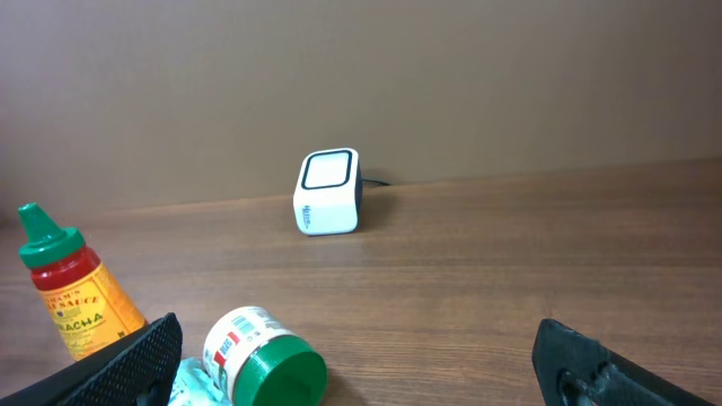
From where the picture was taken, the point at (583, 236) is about 16.2 inches away.
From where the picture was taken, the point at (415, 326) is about 13.3 inches away.
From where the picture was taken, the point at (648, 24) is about 18.4 inches away.
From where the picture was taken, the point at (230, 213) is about 25.7 inches away.
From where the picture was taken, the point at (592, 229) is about 16.5 inches away.
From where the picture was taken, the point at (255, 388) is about 9.1 inches away.
